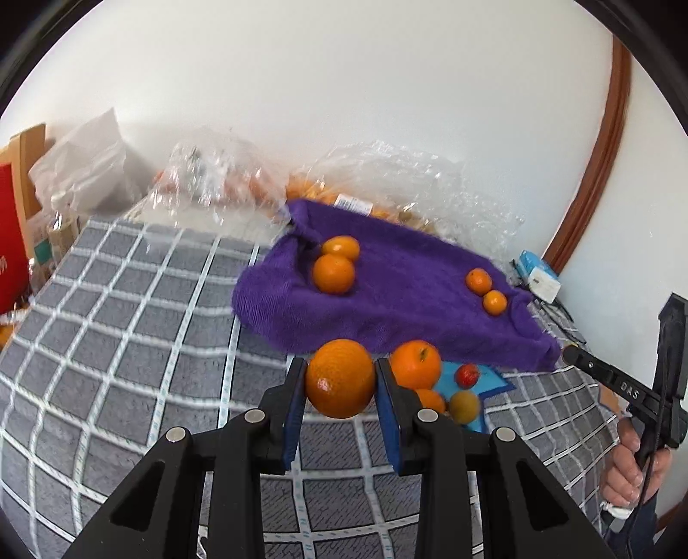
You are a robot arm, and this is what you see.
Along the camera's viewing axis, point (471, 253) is 0.396 m out.
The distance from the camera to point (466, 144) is 0.432 m.
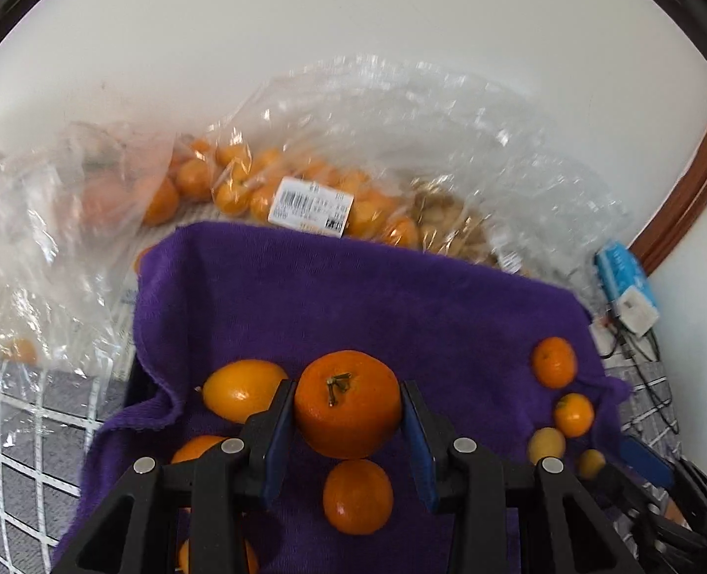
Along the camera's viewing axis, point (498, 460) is 0.064 m out.
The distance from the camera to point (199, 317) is 0.152 m.
